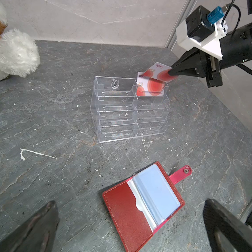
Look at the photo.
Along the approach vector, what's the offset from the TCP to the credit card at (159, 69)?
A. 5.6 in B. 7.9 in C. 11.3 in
C
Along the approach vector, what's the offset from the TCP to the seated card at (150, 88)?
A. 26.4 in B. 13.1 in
B
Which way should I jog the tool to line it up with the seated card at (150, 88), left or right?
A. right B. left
A
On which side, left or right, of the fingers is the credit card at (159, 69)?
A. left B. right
B
